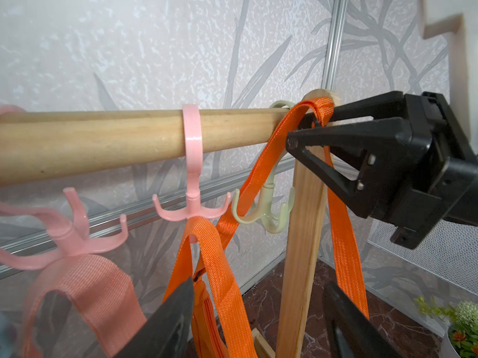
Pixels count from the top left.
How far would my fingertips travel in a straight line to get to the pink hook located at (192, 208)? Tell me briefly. That's about 112mm.
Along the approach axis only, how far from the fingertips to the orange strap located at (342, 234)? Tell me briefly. Approx. 76mm.
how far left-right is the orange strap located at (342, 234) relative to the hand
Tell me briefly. 75mm right to line up with the orange strap located at (342, 234).
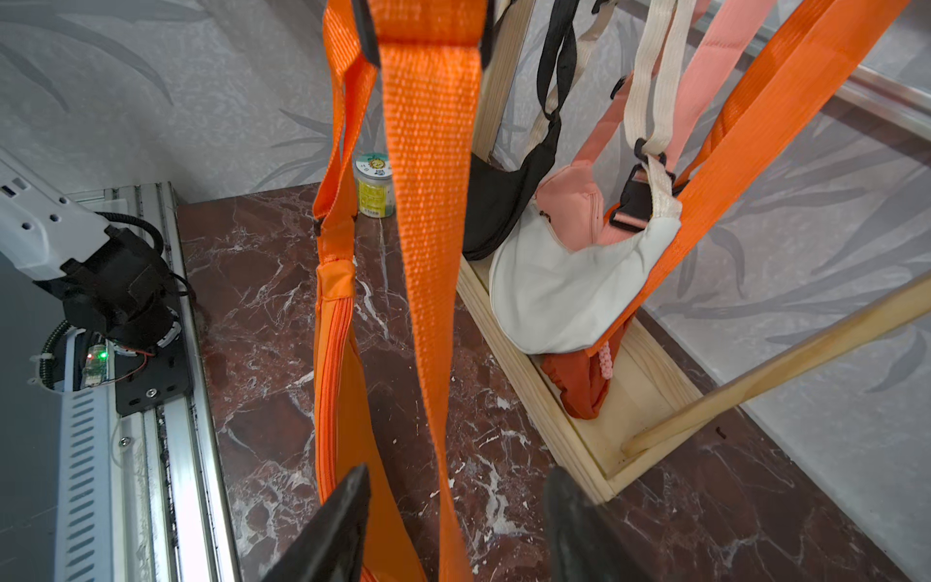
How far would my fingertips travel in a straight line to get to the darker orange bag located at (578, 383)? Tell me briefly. That's about 344mm.
